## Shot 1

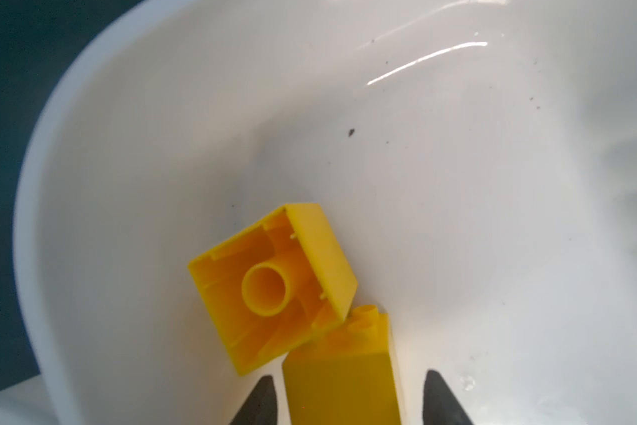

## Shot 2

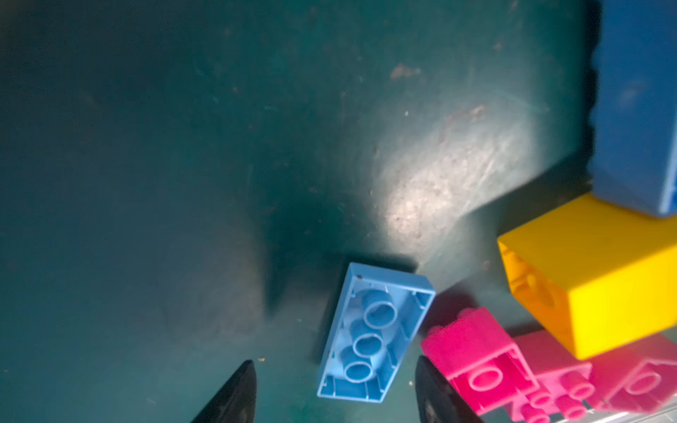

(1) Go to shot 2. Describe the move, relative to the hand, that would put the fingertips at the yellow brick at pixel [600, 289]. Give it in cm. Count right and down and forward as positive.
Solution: [7.8, -4.3, -0.8]
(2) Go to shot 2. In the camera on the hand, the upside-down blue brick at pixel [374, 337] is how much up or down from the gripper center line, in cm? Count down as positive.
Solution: -0.5
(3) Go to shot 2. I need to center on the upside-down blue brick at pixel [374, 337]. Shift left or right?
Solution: right
